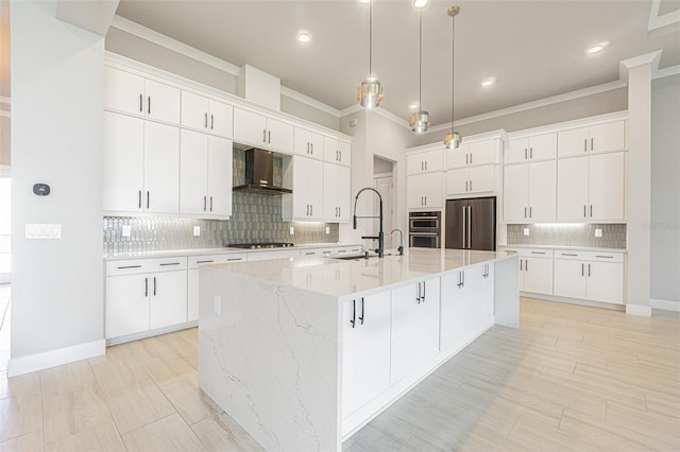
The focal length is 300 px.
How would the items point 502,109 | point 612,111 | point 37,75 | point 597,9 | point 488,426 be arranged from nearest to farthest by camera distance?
point 488,426 → point 37,75 → point 597,9 → point 612,111 → point 502,109

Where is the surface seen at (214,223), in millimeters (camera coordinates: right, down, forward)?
(-1722, -36, 4102)

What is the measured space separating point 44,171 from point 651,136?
24.0ft

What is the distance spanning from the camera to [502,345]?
9.87ft

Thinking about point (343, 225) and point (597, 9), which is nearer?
point (597, 9)

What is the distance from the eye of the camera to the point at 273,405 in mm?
1542

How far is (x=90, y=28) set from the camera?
104 inches

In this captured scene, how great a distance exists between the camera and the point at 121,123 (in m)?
3.04

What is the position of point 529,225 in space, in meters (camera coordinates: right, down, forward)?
(3.45, -0.01, 5.46)

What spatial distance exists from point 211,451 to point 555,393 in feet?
7.42

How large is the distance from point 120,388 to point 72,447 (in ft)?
1.99

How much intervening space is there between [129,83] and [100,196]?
124 cm

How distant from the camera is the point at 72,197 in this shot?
2604 millimetres

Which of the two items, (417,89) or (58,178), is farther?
(417,89)

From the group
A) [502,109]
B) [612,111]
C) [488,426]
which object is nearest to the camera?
[488,426]

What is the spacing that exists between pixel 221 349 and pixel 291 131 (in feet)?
11.6

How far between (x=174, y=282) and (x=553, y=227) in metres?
5.89

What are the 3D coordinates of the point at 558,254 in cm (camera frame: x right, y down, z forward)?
(347, 45, 477)

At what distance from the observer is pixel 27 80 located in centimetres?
239

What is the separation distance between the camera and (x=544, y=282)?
489 centimetres

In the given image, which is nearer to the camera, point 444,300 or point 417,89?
point 444,300

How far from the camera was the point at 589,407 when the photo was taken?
195cm

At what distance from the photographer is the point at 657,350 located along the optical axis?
9.44 ft
